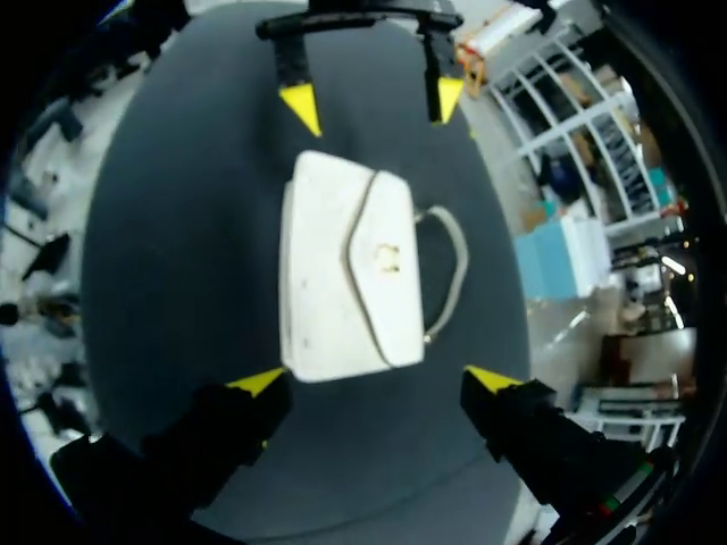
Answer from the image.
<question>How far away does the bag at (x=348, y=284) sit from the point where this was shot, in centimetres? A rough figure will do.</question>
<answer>20 cm</answer>
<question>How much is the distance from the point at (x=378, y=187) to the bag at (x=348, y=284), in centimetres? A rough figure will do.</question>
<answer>11 cm</answer>
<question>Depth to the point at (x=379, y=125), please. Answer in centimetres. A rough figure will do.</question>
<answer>32 cm</answer>
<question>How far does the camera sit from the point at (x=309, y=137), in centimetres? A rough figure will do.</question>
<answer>27 cm</answer>
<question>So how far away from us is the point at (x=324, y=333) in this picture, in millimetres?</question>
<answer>185 mm</answer>
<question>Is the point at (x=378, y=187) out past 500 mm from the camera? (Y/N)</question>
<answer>N</answer>
